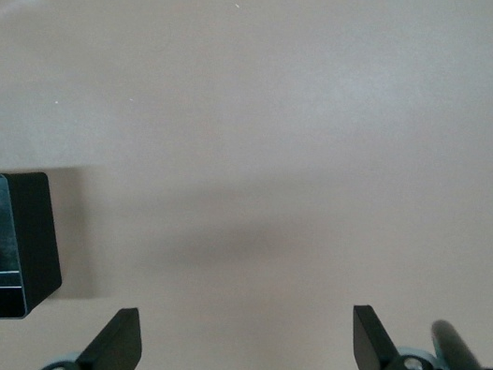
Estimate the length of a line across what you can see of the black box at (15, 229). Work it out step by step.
Real span ≈ 24.2 cm
Opposite edges: (15, 174), (15, 317)
Span in the image = 317 - 174 = 143 px
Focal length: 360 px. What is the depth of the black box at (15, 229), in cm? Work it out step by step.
Depth = focal length · real span / span in the image = 360 · 24.2 / 143 = 60.9 cm
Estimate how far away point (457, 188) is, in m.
0.591
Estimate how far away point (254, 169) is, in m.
0.621
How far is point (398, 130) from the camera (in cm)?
58.8
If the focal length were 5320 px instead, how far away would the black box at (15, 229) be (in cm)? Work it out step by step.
Depth = focal length · real span / span in the image = 5320 · 24.2 / 143 = 900.3 cm
